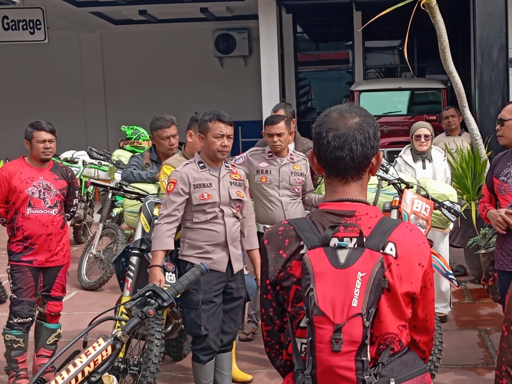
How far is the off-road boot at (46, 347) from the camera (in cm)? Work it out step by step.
Edges: (38, 321), (35, 374)
Actual size ≈ 34.7 cm
Apparent size = √((38 - 35)² + (374 - 321)²) = 53 px
Focal length ≈ 960 px
Distance = focal length × actual size / apparent size = 960 × 34.7 / 53 = 628.5 cm
